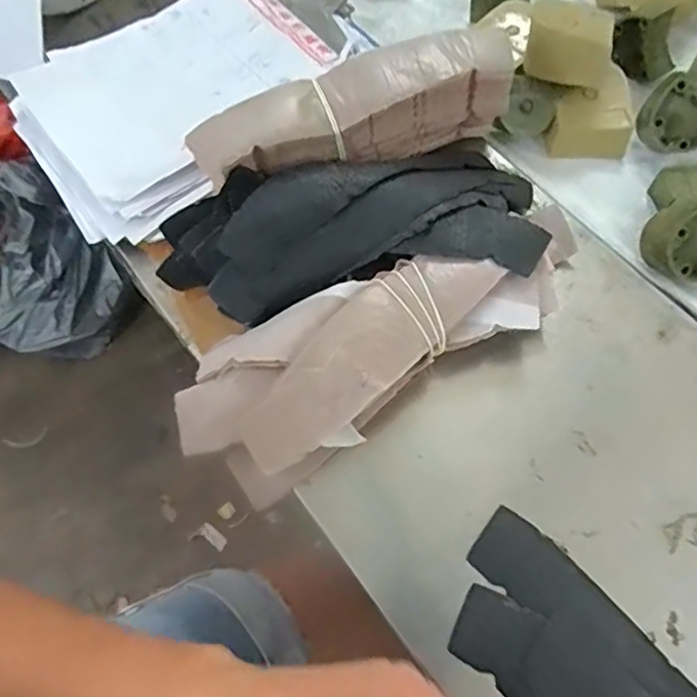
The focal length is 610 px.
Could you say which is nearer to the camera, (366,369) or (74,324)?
(366,369)

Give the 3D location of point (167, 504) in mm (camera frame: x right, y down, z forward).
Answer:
(-304, 263, 1022)

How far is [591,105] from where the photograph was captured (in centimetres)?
40.5

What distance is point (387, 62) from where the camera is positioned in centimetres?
33.4

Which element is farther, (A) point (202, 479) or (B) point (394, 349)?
(A) point (202, 479)

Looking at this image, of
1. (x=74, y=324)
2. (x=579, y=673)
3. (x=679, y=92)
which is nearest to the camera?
(x=579, y=673)

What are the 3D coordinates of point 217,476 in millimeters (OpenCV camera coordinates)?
(-221, 216, 1030)

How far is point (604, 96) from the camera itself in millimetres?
403

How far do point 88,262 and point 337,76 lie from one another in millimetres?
915

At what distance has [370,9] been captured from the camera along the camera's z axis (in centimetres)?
47.8

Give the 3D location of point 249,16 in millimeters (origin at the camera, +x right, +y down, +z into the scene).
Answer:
(-70, -234, 429)

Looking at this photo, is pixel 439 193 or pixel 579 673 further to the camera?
pixel 439 193

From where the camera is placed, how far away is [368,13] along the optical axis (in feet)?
1.56

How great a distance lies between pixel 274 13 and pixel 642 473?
0.39 metres

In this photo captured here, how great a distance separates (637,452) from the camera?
0.31 meters

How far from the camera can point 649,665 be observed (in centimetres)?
26.6

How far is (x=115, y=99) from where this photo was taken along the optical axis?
404mm

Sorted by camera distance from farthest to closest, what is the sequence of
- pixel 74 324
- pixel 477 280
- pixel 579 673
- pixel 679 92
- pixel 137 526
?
pixel 74 324 > pixel 137 526 > pixel 679 92 > pixel 477 280 > pixel 579 673

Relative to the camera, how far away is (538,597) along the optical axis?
284mm

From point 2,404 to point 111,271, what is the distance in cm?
32.0

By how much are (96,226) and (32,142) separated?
3.45 inches

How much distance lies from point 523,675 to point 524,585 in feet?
0.12

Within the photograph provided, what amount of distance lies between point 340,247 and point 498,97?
0.13 m
